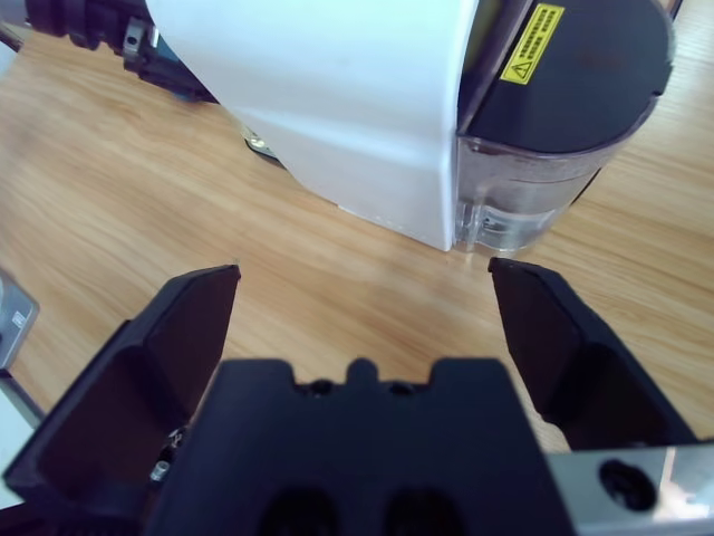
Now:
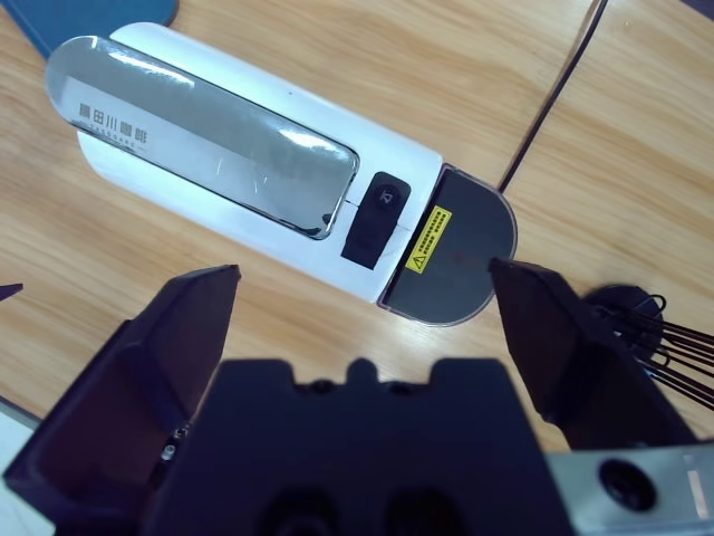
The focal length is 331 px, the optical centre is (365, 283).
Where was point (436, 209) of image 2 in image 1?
[541, 7]
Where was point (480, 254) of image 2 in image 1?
[618, 48]
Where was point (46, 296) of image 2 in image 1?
[100, 279]
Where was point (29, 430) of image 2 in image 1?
[31, 430]
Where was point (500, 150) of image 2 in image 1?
hidden
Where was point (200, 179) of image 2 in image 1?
out of view
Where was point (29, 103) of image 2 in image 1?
[138, 113]
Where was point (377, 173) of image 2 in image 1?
out of view
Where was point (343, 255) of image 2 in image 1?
out of view
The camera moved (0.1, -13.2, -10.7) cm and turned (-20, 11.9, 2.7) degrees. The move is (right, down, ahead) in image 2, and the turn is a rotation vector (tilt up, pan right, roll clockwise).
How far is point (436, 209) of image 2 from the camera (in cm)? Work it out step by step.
Same point in image 1: (541, 7)
Lens distortion: small
Without the rotation = (541, 7) rotated by (20, -11.9, -2.7) degrees = (501, -240)
Shift in y = -240 - 209 = -449 px
Pixels from centre = -240 - 283 = -523 px
Depth = (focal length · move down - pixels from centre · move ahead) / shift = (331 · (-13.2) - (-523) · (-10.7)) / (-449) = (-4369.2 - 5596.1) / (-449) = -9965.3 / (-449) = 22.2 cm
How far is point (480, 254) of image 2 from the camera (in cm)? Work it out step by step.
Same point in image 1: (618, 48)
Lens distortion: too large to triangulate
Estimated depth ≈ 22.1 cm
